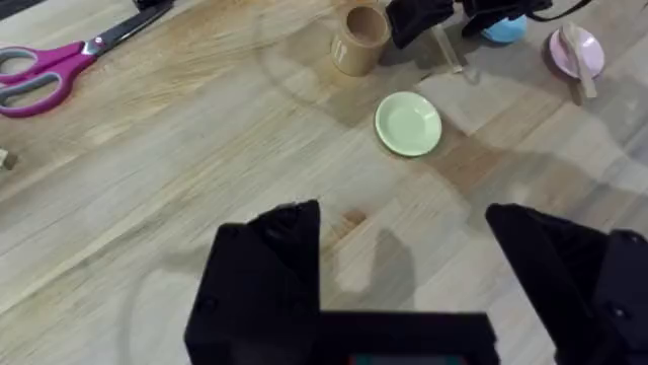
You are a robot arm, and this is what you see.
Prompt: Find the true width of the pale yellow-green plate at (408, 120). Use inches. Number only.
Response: 3.1

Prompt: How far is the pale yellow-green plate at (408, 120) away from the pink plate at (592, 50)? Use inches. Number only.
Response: 11.4

